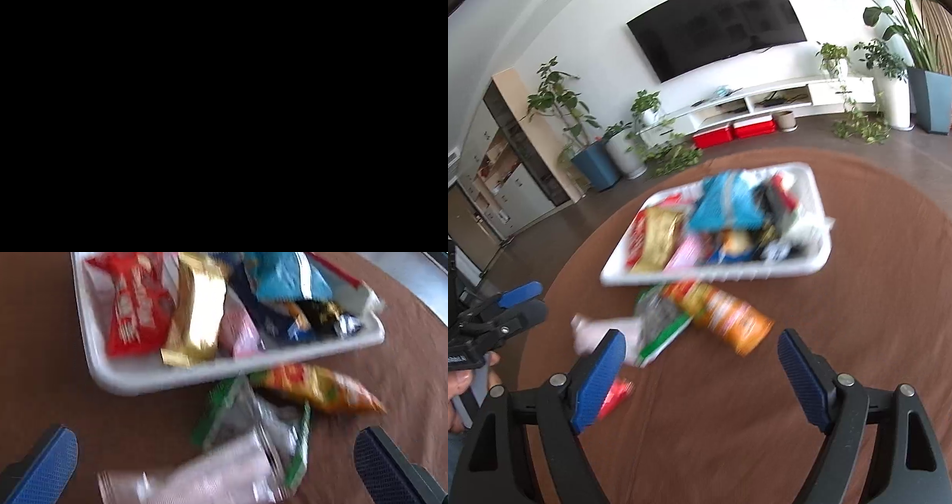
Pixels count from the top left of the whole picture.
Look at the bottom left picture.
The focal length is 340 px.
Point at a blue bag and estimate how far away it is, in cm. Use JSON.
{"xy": [280, 266], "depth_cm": 28.2}
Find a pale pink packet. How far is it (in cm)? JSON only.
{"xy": [193, 488], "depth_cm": 17.3}
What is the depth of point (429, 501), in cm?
6.4
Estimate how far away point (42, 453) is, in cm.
8.4
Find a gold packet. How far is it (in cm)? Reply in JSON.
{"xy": [197, 311], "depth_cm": 24.8}
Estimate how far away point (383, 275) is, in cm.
48.1
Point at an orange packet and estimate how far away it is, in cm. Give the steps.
Position in the image: (319, 389)
Opposite edges: (313, 407), (327, 368)
Size in pixels = √((327 - 313)² + (407 - 368)²) = 41 px
Physical size ≈ 3.3 cm
Depth = focal length · physical size / size in pixels = 340 · 3.3 / 41 = 27.4 cm
